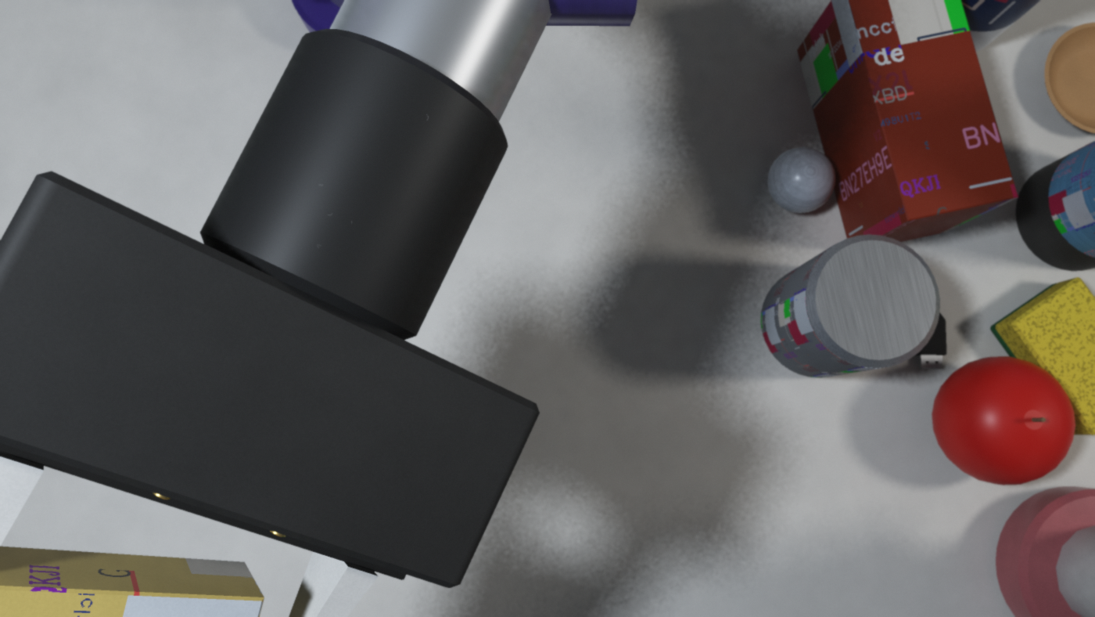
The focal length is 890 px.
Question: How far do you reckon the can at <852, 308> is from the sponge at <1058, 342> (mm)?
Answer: ~178 mm.

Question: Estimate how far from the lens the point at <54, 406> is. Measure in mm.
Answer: ~215 mm.

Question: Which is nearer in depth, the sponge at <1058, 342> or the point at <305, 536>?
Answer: The point at <305, 536>.

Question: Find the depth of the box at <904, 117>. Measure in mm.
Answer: ~515 mm.

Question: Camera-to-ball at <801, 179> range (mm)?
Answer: ~565 mm.

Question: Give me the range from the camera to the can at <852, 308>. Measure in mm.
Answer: ~485 mm.

